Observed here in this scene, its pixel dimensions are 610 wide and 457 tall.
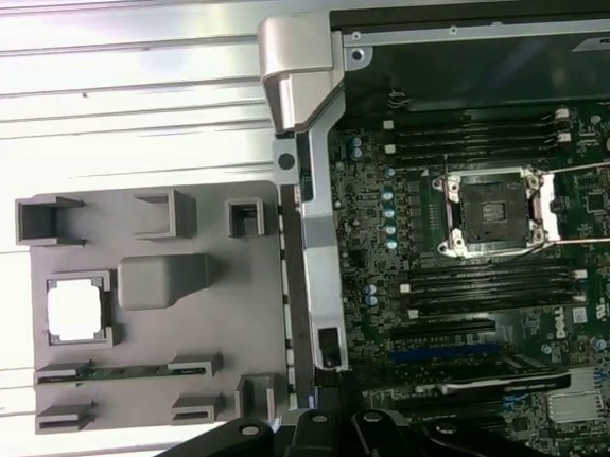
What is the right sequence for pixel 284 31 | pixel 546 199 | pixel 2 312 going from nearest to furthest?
pixel 284 31 < pixel 546 199 < pixel 2 312

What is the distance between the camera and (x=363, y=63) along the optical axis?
0.704 feet

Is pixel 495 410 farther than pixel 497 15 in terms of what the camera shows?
Yes

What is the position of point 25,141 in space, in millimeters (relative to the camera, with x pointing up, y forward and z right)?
(79, 380, -252)

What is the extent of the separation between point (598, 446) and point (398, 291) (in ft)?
0.727

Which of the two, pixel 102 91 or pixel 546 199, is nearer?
pixel 546 199

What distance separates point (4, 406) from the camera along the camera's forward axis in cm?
37.1

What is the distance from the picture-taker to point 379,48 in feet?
0.714

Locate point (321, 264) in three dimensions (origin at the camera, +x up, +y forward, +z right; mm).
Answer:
(-18, 207, 8)

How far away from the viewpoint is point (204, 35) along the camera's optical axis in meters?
0.383

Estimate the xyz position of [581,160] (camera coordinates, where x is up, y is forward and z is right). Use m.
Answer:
(0.060, 0.362, 0.244)

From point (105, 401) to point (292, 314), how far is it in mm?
179

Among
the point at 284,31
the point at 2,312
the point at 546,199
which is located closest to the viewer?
the point at 284,31

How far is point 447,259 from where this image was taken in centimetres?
35.8

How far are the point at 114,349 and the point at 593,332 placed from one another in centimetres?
41.7

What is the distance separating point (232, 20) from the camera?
38.4 cm

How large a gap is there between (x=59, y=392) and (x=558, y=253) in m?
0.449

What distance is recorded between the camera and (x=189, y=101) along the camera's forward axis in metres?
0.381

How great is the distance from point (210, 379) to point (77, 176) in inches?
8.45

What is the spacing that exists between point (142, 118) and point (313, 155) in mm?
225

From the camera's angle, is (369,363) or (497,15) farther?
(369,363)

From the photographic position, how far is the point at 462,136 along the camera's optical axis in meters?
0.361

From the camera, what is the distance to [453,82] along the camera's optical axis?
0.299 meters
